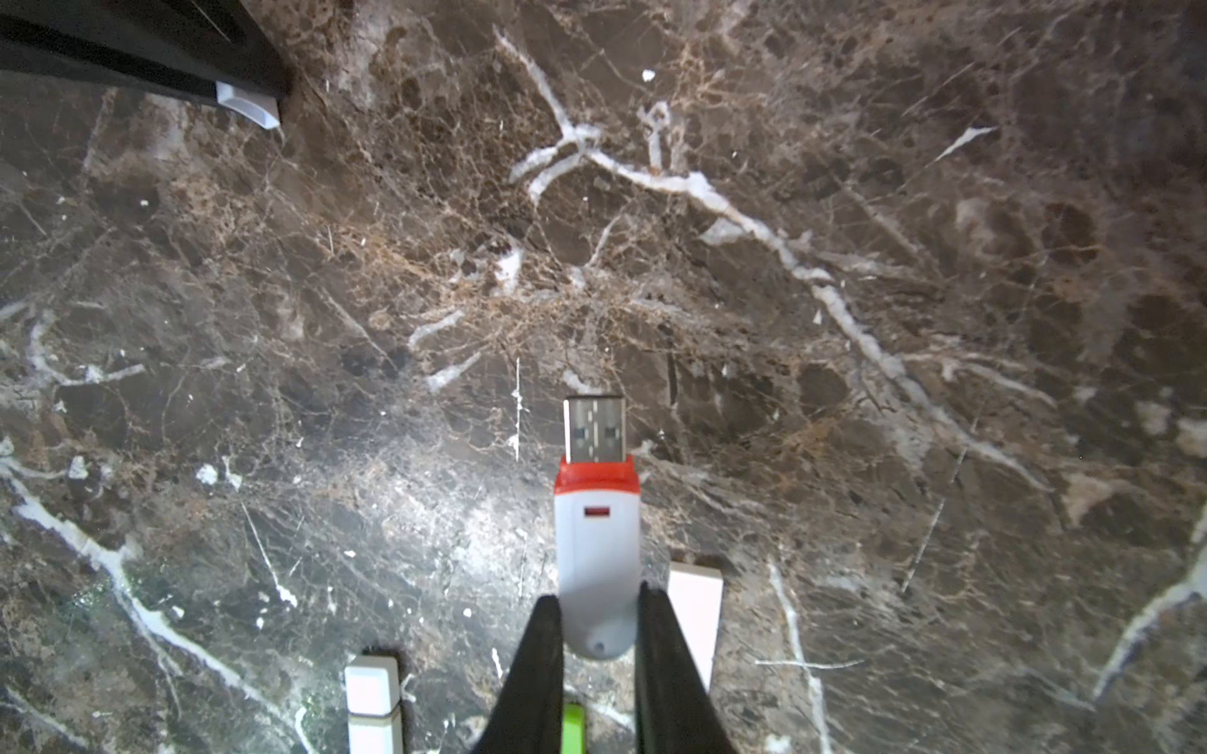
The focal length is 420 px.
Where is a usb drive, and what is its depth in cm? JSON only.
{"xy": [596, 528], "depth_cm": 8.5}
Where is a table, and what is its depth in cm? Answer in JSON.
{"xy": [915, 327], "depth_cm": 13.6}
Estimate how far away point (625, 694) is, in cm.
15.4
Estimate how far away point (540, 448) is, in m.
0.15
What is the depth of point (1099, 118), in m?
0.13
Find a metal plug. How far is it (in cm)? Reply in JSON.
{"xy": [595, 428], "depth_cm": 8.7}
